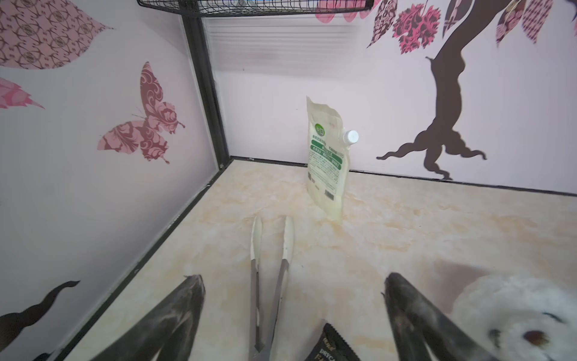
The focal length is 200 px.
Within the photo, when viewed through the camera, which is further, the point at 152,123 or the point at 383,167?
the point at 383,167

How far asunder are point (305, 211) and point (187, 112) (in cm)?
36.5

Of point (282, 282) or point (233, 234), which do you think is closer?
point (282, 282)

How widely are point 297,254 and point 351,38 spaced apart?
0.431 m

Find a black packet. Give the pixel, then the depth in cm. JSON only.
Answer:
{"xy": [331, 343], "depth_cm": 23.6}

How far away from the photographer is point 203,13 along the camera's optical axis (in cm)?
42.0

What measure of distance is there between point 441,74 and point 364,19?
201 millimetres

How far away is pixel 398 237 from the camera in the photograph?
1.220ft

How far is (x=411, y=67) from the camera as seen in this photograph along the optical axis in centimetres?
44.4

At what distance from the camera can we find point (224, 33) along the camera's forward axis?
48.6 centimetres

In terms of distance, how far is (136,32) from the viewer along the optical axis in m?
0.358

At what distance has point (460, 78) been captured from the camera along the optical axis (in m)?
0.437

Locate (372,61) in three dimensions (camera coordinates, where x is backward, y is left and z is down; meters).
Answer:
(-0.453, -0.181, -0.231)

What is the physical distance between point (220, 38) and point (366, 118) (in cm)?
40.7

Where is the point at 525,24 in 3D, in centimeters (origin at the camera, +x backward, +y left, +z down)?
(-37.5, -43.7, -25.7)

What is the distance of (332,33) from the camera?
1.449ft

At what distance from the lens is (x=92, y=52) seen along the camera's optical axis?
0.299 meters

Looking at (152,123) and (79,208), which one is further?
(152,123)
